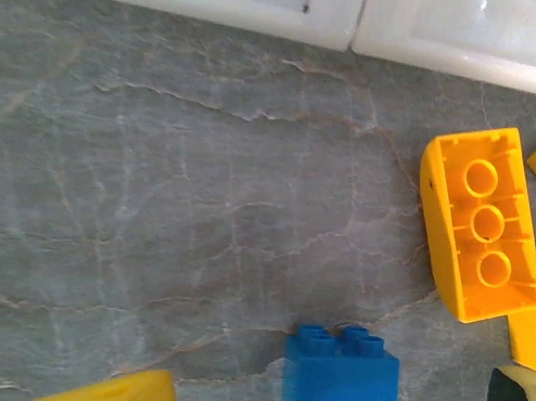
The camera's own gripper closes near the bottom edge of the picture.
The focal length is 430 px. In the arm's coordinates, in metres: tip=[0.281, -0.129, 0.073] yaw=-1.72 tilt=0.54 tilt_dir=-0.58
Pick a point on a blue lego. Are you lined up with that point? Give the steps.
Blue lego: pixel (340, 378)
Spot straight below the gripper: (300, 354)
Error right in the image ≈ 0.011 m
Error up in the image ≈ -0.007 m
Image right, in the arm's axes = (cos(yaw), sin(yaw)) = (cos(-1.72), sin(-1.72)) = (-0.149, -0.989)
Image up, in the arm's axes = (-sin(yaw), cos(yaw)) = (0.989, -0.149)
Move = error right × image right + error up × image up = 0.011 × (-0.149, -0.989) + (-0.007) × (0.989, -0.149) = (-0.009, -0.010) m
Goal = tip + move = (0.281, -0.129) + (-0.009, -0.010) = (0.272, -0.139) m
Length of the move = √((-0.009)² + (-0.010)²) = 0.013 m
Lined up (within 0.02 m)? 0.013 < 0.02, so yes
